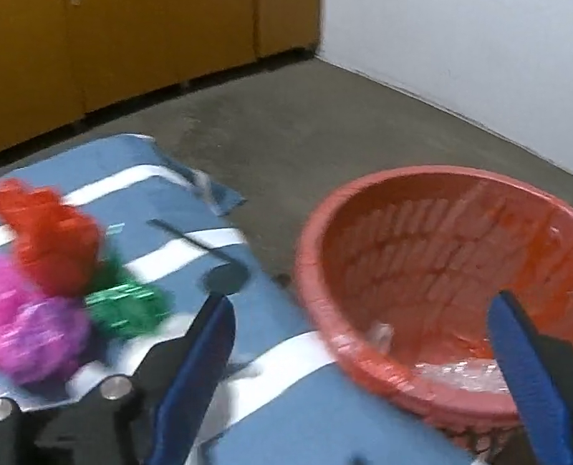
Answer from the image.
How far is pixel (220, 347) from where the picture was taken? It's about 4.2 in away.
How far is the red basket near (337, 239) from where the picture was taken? It's about 15.3 in away.
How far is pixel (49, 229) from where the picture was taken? It's about 9.1 in away.
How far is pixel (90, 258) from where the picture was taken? It's about 10.2 in away.
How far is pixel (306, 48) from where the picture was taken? It's about 79.7 in away.
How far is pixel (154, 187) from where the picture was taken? It's about 16.2 in away.
